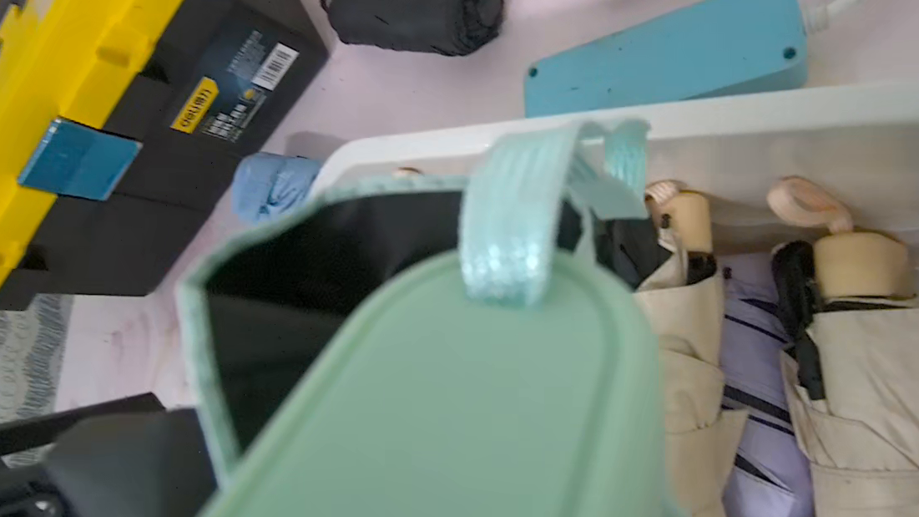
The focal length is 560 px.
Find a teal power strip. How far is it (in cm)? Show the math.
Pixel: (731, 43)
Opposite edges: (544, 58), (805, 29)
Apparent size = √((805 − 544)² + (58 − 29)²) = 263 px
Real size ≈ 14.6 cm
Distance = focal length × real size ÷ apparent size = 560 × 14.6 ÷ 263 = 31.1 cm
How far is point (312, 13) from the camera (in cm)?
52.5
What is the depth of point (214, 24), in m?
0.414
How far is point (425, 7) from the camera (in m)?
0.387
